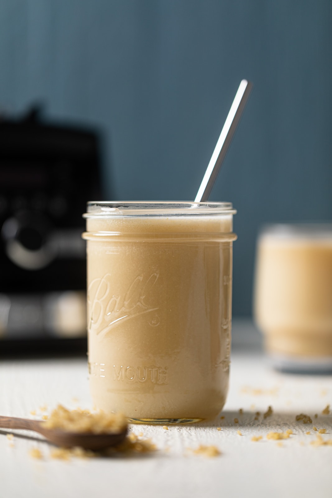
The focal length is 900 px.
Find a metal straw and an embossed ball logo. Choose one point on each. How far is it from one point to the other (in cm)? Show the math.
Metal straw: at (224, 140), depth ≈ 51.8 cm
Embossed ball logo: at (120, 303), depth ≈ 49.9 cm
Offset in the image plane ≈ 10.9 cm
Depth offset = 51.8 − 49.9 = 1.9 cm
Straight-line distance = √(offset in the image plane² + depth offset²) = √(10.9² + 1.9²) = 11.1 cm
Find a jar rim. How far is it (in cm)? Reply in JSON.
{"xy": [156, 208], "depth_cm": 50.0}
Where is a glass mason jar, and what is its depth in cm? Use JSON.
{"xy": [159, 308], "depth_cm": 49.3}
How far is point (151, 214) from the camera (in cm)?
50.0
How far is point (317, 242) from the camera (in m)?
0.688
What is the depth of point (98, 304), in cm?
51.0
